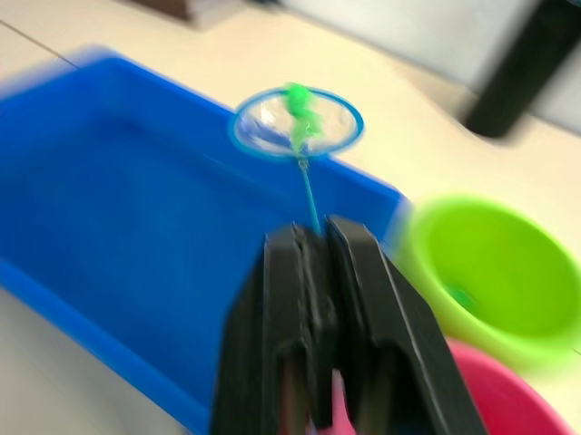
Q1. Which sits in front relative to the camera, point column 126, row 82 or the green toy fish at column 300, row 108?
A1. Of point column 126, row 82 and the green toy fish at column 300, row 108, the lower depth value goes to the green toy fish at column 300, row 108.

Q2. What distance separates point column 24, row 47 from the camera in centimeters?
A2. The photo places point column 24, row 47 at a depth of 42.0 centimetres.

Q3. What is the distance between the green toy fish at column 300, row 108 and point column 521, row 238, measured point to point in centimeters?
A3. Between the green toy fish at column 300, row 108 and point column 521, row 238, the distance is 18.0 centimetres.

